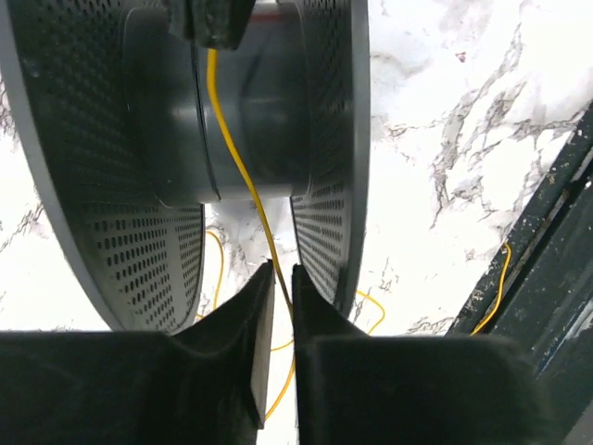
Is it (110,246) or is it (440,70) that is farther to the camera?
(440,70)

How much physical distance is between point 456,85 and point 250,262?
7.98 inches

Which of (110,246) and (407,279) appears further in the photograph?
(407,279)

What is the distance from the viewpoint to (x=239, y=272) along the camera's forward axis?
28.2 centimetres

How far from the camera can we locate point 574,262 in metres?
0.304

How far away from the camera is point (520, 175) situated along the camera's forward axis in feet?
0.930

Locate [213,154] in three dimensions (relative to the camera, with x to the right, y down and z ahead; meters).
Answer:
(-0.034, -0.028, 0.142)

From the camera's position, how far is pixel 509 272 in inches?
12.04

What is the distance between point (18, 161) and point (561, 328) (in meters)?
0.452

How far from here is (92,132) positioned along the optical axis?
0.339ft

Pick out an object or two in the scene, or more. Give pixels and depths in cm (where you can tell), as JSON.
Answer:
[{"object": "spool hub", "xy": [270, 121], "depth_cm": 13.9}, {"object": "cable", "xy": [243, 167]}]

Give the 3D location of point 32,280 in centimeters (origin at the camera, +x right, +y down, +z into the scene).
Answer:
(-20.0, 4.0, 27.0)

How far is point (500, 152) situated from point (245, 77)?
22.8 cm

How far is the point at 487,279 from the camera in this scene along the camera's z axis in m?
0.306

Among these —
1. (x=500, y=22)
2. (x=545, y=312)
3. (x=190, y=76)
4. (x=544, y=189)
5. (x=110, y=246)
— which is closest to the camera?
(x=110, y=246)

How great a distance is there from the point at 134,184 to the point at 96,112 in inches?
1.16

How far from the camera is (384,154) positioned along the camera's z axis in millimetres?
272

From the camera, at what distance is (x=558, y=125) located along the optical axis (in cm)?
27.8
